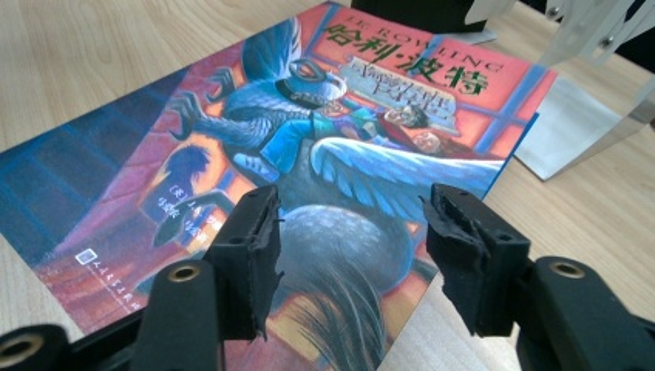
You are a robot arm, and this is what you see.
Estimate the camera's range to point x=374, y=173. Use metres. 0.150 m
What is the true 3D distance from point x=294, y=300 to point x=648, y=180 in metres? 0.286 m
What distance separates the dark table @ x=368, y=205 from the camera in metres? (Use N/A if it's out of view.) N/A
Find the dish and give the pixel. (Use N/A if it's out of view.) N/A
Give a pixel on the picture book, and its distance along the optical axis in metres. (Use N/A if it's out of view.) x=309, y=153, 0.154 m
